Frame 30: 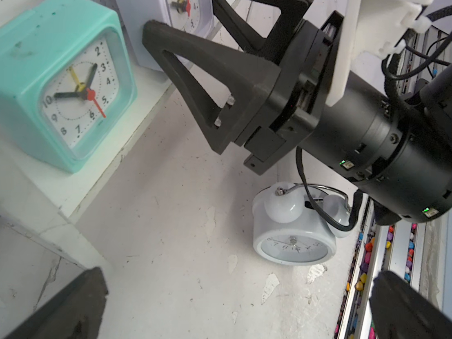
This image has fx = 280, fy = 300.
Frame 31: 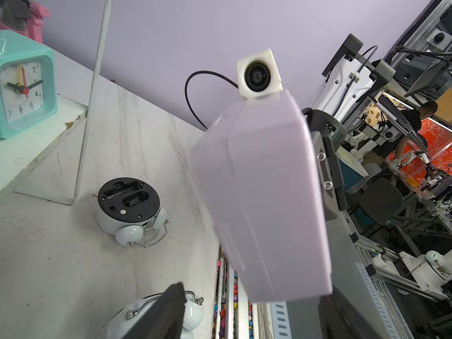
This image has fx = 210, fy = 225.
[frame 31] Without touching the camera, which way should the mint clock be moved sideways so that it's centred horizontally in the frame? right
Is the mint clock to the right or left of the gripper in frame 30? left
